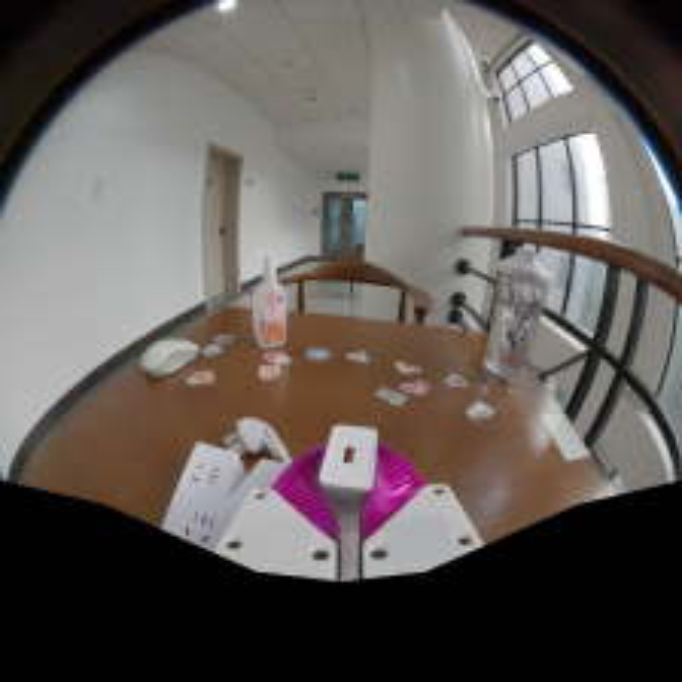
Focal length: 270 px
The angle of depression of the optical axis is 24 deg.
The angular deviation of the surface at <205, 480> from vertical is 89 deg.
